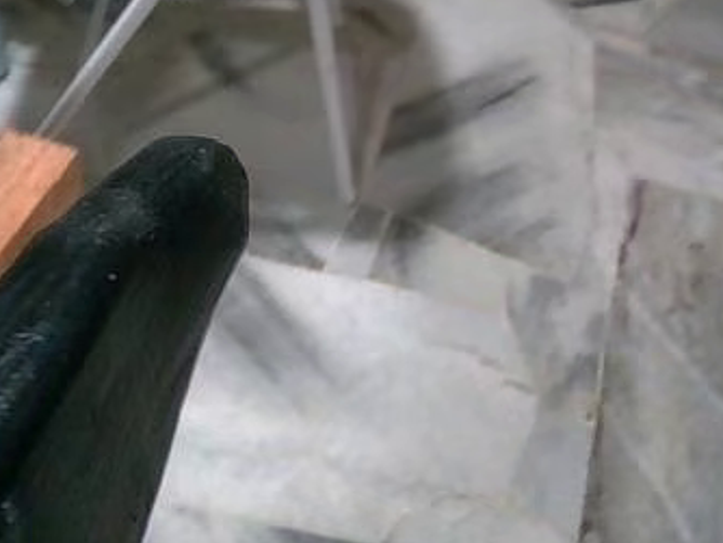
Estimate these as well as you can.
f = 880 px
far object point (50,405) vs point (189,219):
Point (189,219).
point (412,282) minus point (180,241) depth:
41in.
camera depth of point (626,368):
42in.
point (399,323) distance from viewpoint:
42in.
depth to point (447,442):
39in.
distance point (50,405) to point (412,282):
42in.
